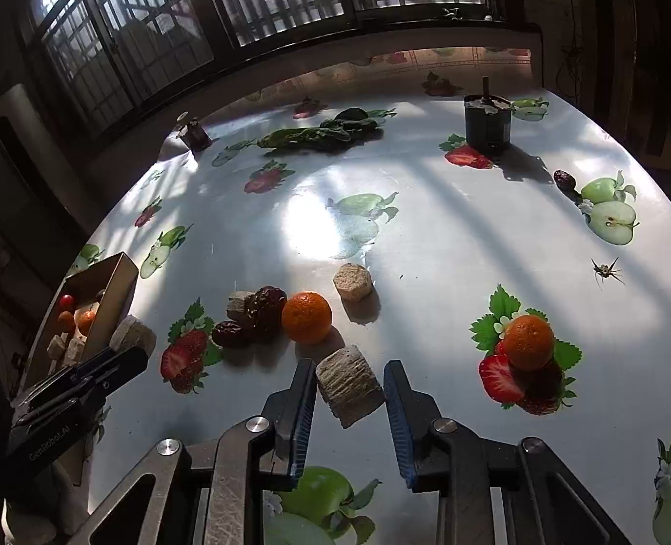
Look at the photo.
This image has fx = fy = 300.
Prompt: Estimate, in the real 3D scene, the distance from the dark cup near [488, 121] to the spot at pixel [93, 228]. Roughly is fine. Answer in a sentence.
Response: The dark cup near [488, 121] and the spot at pixel [93, 228] are 219 cm apart.

Prompt: Estimate, in the real 3D scene, the distance from the spot at pixel [315, 110] to the lone date near [563, 179]. Roughly is fine. Answer in a sentence.
Response: The spot at pixel [315, 110] and the lone date near [563, 179] are 48 cm apart.

Prompt: Estimate, in the real 3D scene, the distance from the spot at pixel [337, 325] to the spot at pixel [542, 410]. Roughly is fine. Answer in a sentence.
Response: The spot at pixel [337, 325] and the spot at pixel [542, 410] are 15 cm apart.

Prompt: Estimate, in the real 3D scene, the distance from the spot at pixel [424, 191] to the spot at pixel [202, 55]. Roughly is fine. Answer in a sentence.
Response: The spot at pixel [424, 191] and the spot at pixel [202, 55] are 159 cm apart.

Prompt: Which one is less deep in the scene, the lone date near [563, 179] or the spot at pixel [202, 55]? Answer in a sentence.
Response: Between the lone date near [563, 179] and the spot at pixel [202, 55], the one that comes first in depth is the lone date near [563, 179].

Prompt: Checking: how far is the dark cup near [488, 121] from my camera right now? Roughly is fine. Answer in a sentence.
Response: Seen from the camera, the dark cup near [488, 121] lies at a depth of 28 cm.

Prompt: Depth estimate for the spot at pixel [424, 191], please. Roughly is fine. Answer in a sentence.
Response: Measured from the camera, the spot at pixel [424, 191] is 29 cm away.

Prompt: I'd like the distance from the camera to the spot at pixel [542, 410]. Roughly is fine. Answer in a sentence.
Response: The estimated depth of the spot at pixel [542, 410] from the camera is 13 cm.

